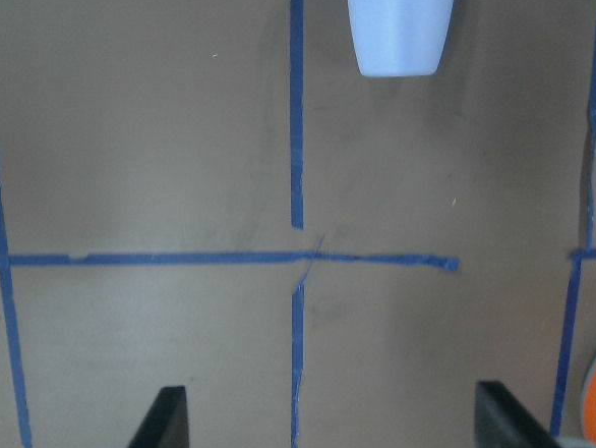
[request] depth from camera for the spot at pixel (419, 328)
[reply] 16.2 in
[request] How far would I have to move to get from the spot at pixel (201, 259) to the spot at pixel (14, 235) in a straight line?
[reply] 6.0 in
[request] Say the depth of the spot at pixel (48, 253).
[reply] 15.3 in
[request] Checking: how far is the spot at pixel (14, 235) from my camera right now?
[reply] 15.1 in
[request] What's the camera's distance to the spot at pixel (18, 7)?
[reply] 13.7 in
[request] What's the straight distance from the spot at pixel (18, 7) over to the spot at pixel (48, 253)?
[reply] 7.5 in
